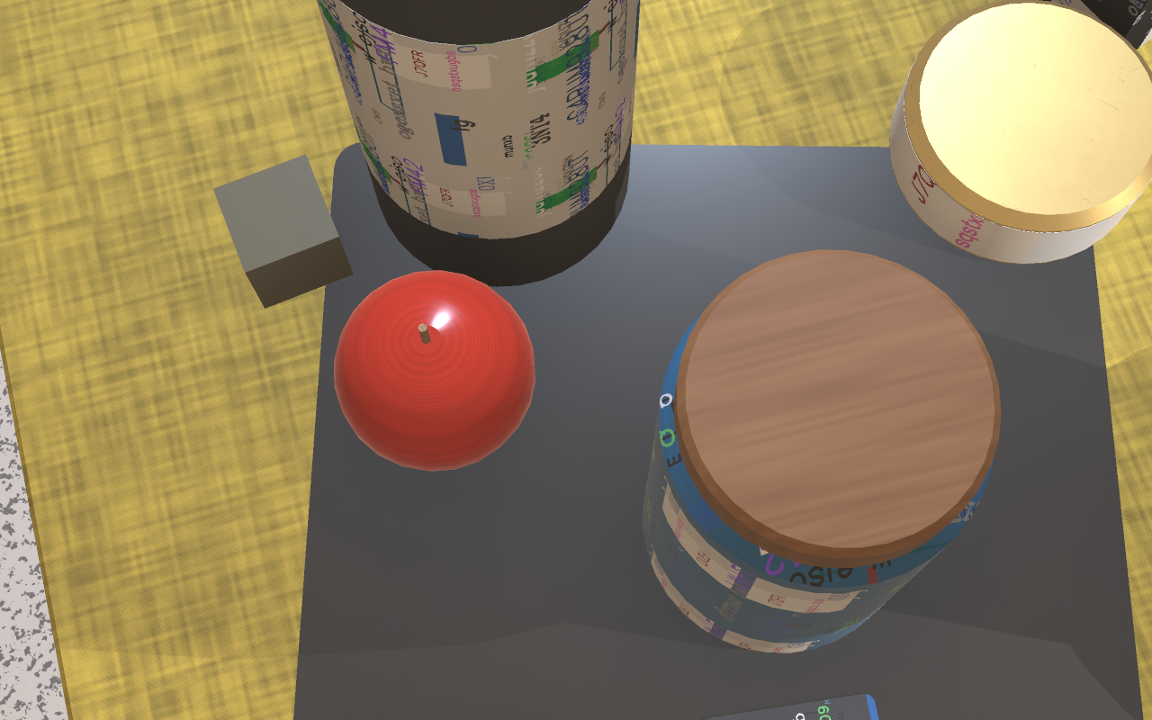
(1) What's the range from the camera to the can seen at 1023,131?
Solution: 0.486 meters
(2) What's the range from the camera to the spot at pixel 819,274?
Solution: 0.364 meters
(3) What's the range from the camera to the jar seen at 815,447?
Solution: 0.350 meters
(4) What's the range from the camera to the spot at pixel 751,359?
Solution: 0.357 meters
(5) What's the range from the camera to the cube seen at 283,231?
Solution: 0.480 meters
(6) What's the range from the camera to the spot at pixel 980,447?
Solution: 0.349 meters
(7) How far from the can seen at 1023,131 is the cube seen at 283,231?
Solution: 0.239 meters
